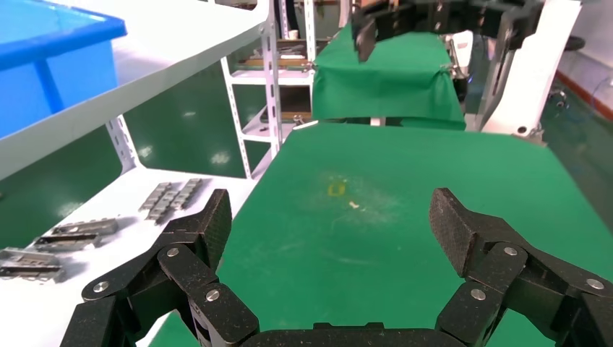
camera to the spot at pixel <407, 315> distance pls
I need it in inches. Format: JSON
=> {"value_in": 15.2}
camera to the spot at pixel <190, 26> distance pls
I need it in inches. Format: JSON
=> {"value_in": 22.4}
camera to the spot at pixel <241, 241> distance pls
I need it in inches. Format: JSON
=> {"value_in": 19.4}
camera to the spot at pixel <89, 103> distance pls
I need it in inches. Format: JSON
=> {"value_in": 10.7}
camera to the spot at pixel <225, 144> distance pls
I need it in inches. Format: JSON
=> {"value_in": 97.3}
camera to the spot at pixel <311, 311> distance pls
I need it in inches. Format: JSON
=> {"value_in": 15.5}
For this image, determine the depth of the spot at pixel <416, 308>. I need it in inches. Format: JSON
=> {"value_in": 15.5}
